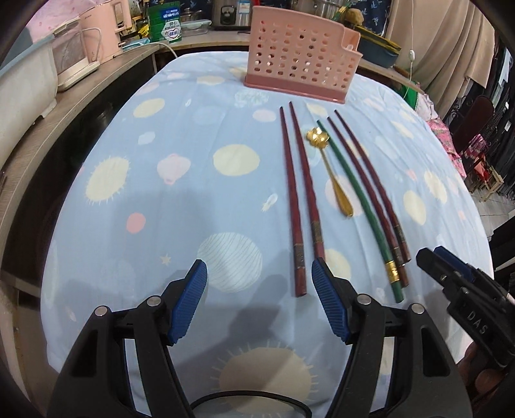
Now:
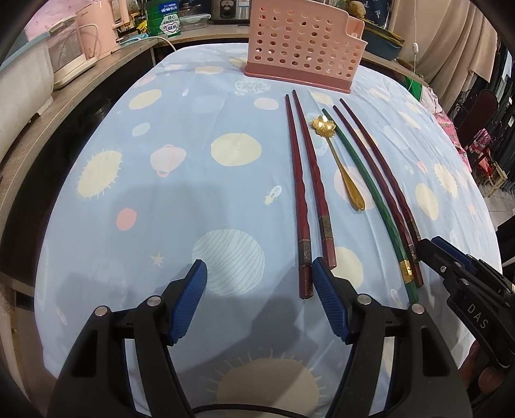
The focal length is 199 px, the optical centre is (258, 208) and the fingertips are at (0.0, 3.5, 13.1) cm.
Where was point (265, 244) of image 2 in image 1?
[262, 247]
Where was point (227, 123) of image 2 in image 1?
[228, 134]
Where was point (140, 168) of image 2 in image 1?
[147, 175]
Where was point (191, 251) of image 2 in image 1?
[196, 253]
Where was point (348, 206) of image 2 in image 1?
[338, 212]
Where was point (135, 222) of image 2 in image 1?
[144, 225]
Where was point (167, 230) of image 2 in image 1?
[174, 233]
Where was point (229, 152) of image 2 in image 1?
[230, 163]
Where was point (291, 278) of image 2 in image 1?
[286, 278]
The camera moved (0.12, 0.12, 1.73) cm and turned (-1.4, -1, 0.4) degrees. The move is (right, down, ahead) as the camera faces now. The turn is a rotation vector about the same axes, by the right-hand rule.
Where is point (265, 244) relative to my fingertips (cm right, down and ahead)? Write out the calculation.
Same point in image 1: (262, 247)
Lens distortion: small
Without the rotation = (262, 247) rotated by (1.4, 1, -0.4) degrees = (266, 242)
Parallax in y = 242 − 244 = -2 px, too small to triangulate
Depth by eye ≈ 13.3 cm
Right of the camera = (x − centre x) × depth ÷ focal length = (265 − 258) × 13.3 ÷ 199 = 0.5 cm
Down from the camera = (y − centre y) × depth ÷ focal length = (244 − 208) × 13.3 ÷ 199 = 2.4 cm
From the fingertips = (right, down, depth) − fingertips = (0.5, 2.4, 13.3) − (0.0, 3.5, 13.1) = (0.5, -1.1, 0.2) cm
Between the fingers? maybe
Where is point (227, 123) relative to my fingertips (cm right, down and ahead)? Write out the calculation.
Same point in image 1: (228, 134)
Lens distortion: small
Without the rotation = (228, 134) rotated by (1.4, 1, -0.4) degrees = (231, 129)
Parallax in y = 129 − 123 = 6 px, too small to triangulate
Depth by eye ≈ 19.4 cm
Right of the camera ≈ -3.2 cm
Down from the camera ≈ -9.0 cm
From the fingertips = (right, down, depth) − fingertips = (-3.2, -9.0, 19.4) − (0.0, 3.5, 13.1) = (-3.2, -12.5, 6.3) cm
Between the fingers? no
